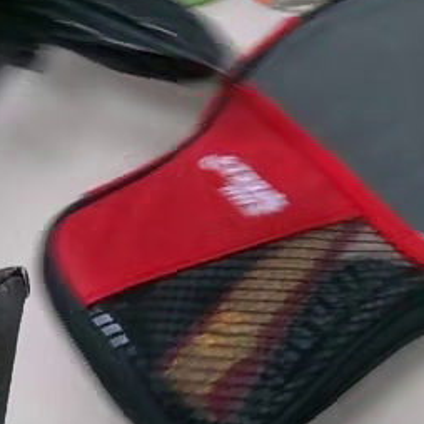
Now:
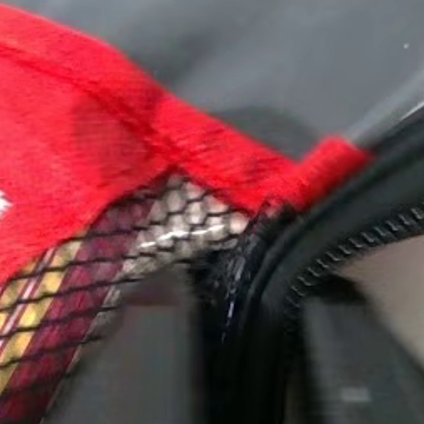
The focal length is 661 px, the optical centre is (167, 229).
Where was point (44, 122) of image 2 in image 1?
[298, 178]
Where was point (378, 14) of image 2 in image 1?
out of view
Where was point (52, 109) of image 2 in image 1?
[302, 173]
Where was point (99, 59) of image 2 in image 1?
[326, 159]
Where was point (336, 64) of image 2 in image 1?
out of view
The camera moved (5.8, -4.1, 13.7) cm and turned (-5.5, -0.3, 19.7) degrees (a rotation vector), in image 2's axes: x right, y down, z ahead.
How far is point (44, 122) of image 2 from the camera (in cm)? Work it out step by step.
In image 1: (298, 178)
Lens distortion: small
Without the rotation = (298, 178) rotated by (5.5, 0.3, -19.7) degrees = (267, 72)
Shift in x = 267 - 44 = 223 px
Pixels from centre = 267 - 167 = 100 px
Depth = (focal length · move right - pixels from centre · move ahead) / shift = (661 · 5.8 - 100 · 13.7) / 223 = (3833.8 - 1370) / 223 = 2463.8 / 223 = 11.0 cm
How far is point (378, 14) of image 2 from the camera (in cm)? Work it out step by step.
In image 1: out of view, so can't triangulate
Depth ≈ 10.6 cm
